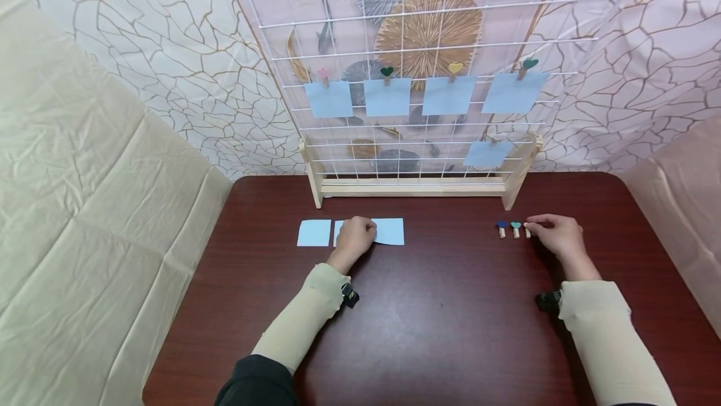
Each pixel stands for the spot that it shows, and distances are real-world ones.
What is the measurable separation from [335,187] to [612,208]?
0.61 m

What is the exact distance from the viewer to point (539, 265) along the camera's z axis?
0.55 m

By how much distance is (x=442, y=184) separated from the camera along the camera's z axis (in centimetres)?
65.8

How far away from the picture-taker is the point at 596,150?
0.58 metres

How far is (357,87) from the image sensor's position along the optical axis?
477 millimetres

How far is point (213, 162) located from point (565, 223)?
0.82 m

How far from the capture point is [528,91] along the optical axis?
0.42 metres

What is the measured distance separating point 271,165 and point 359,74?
1.282 feet

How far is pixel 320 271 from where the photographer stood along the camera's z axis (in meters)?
0.50

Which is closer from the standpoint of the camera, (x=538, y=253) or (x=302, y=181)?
(x=538, y=253)

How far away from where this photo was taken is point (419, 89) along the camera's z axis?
1.528 feet

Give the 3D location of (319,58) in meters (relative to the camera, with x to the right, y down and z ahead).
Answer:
(-0.056, -0.252, 0.431)

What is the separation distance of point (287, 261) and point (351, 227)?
18.8 centimetres

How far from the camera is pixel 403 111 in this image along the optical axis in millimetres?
486

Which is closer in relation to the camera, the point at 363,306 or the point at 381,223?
the point at 363,306

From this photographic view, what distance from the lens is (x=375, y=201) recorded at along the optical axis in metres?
0.70

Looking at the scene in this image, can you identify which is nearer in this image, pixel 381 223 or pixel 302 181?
pixel 381 223

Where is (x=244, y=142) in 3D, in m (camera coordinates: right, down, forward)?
(-0.260, -0.156, 0.641)

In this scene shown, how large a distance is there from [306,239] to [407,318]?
29.4 cm

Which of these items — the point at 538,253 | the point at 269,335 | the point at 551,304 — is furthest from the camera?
the point at 538,253

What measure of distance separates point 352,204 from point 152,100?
1.570 feet

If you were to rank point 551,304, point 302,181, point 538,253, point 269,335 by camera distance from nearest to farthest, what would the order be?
point 269,335
point 551,304
point 538,253
point 302,181

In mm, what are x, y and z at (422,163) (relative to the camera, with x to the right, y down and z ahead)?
(172, -110, 690)
